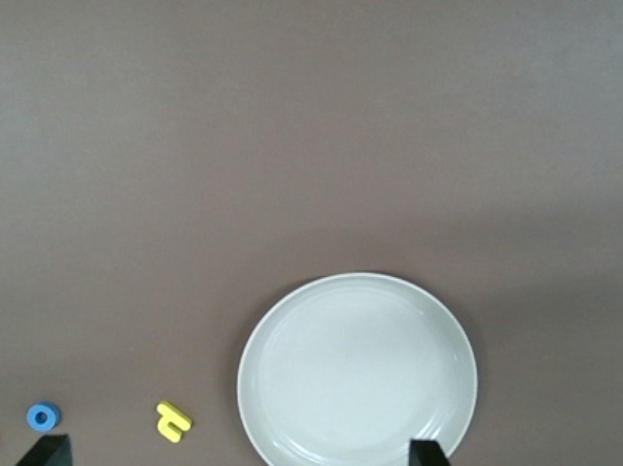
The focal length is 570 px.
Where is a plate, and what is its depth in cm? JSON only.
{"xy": [359, 366], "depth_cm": 48.8}
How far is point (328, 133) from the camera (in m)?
0.460
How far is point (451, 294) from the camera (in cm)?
48.0
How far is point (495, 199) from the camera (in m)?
0.468
